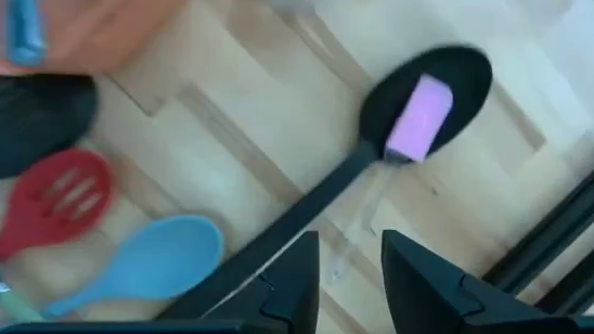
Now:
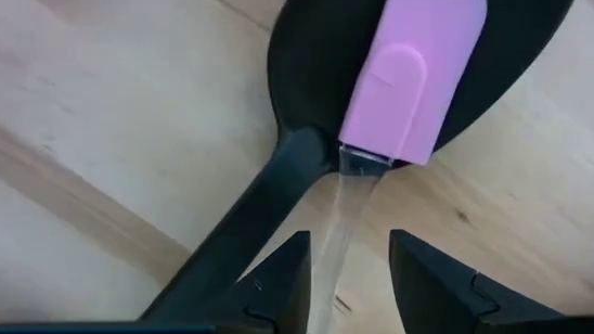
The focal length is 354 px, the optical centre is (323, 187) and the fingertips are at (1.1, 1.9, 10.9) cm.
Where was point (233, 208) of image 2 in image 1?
[326, 177]
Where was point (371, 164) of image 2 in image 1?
[398, 158]
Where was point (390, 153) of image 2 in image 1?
[407, 154]
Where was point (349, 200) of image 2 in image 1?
[382, 177]
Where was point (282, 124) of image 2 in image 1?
[362, 136]
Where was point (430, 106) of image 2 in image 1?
[426, 136]
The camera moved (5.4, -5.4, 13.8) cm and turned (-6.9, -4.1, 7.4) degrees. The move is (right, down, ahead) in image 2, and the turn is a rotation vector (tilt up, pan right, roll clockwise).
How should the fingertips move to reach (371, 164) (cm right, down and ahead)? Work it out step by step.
In image 1: (398, 158)
Lens distortion: small
With the camera's turn undone = (398, 158) rotated by (6.9, 4.1, -7.4) degrees = (419, 102)
Parallax in y = 102 - 164 = -62 px
Pixels from centre = 102 - 187 = -85 px
Depth = (focal length · move down - pixels from centre · move ahead) / parallax = (354 · (-5.4) - (-85) · 13.8) / (-62) = (-1911.6 - (-1173)) / (-62) = -738.6 / (-62) = 11.9 cm
Right of the camera = (x - centre x) · depth / focal length = (371 - 323) · 11.9 / 354 = 1.6 cm
Down from the camera = (y - centre y) · depth / focal length = (164 - 187) · 11.9 / 354 = -0.8 cm
Offset = (right, down, depth) - fingertips = (1.6, -0.8, 11.9) - (1.1, 1.9, 10.9) = (0.5, -2.7, 1.0) cm
Is that point where the fingertips would close? no
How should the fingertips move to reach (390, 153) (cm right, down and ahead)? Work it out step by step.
In image 1: (407, 154)
Lens distortion: small
With the camera's turn undone = (407, 154) rotated by (6.9, 4.1, -7.4) degrees = (428, 97)
Parallax in y = 97 - 153 = -56 px
Pixels from centre = 97 - 187 = -90 px
Depth = (focal length · move down - pixels from centre · move ahead) / parallax = (354 · (-5.4) - (-90) · 13.8) / (-56) = (-1911.6 - (-1242)) / (-56) = -669.6 / (-56) = 12.0 cm
Right of the camera = (x - centre x) · depth / focal length = (390 - 323) · 12.0 / 354 = 2.3 cm
Down from the camera = (y - centre y) · depth / focal length = (153 - 187) · 12.0 / 354 = -1.2 cm
Offset = (right, down, depth) - fingertips = (2.3, -1.2, 12.0) - (1.1, 1.9, 10.9) = (1.2, -3.1, 1.1) cm
Is that point where the fingertips would close? no
